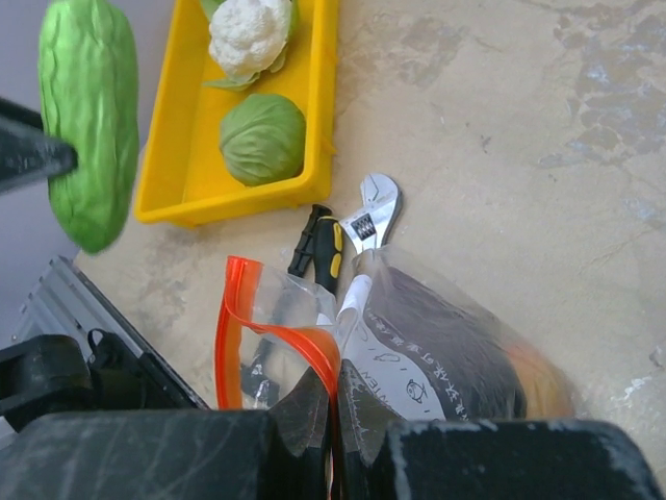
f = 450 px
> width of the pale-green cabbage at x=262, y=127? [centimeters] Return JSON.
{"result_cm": 8.9}
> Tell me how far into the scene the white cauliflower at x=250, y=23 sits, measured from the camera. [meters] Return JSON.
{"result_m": 0.522}
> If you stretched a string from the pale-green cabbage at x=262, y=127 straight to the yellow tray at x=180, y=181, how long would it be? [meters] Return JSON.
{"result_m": 0.194}
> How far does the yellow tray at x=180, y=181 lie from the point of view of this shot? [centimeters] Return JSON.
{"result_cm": 58.9}
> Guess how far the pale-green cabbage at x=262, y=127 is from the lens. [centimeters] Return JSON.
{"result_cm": 44.9}
